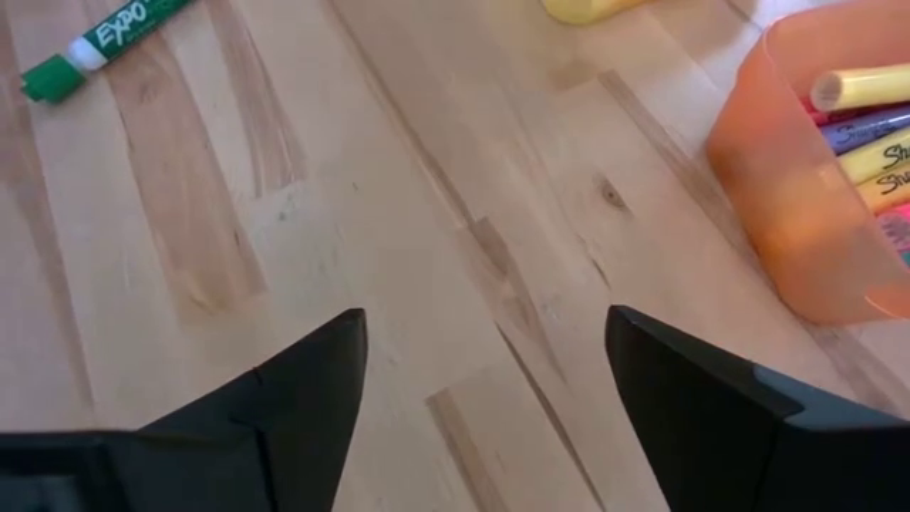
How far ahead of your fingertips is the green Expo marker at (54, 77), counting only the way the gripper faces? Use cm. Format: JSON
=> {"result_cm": 18}
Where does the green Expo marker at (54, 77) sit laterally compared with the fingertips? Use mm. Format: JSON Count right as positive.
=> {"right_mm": -233}
